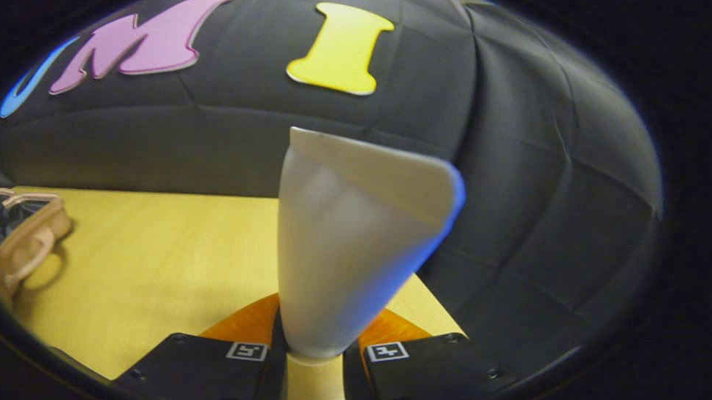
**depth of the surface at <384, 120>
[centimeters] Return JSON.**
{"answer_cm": 41.7}

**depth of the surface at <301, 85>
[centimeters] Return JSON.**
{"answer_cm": 31.7}

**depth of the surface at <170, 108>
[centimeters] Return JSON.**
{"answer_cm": 23.3}

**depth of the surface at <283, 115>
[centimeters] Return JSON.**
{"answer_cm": 33.7}

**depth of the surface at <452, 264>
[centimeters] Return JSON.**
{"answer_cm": 59.9}

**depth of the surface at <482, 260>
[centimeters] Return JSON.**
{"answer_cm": 53.2}

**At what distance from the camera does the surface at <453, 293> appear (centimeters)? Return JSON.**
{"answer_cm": 58.8}

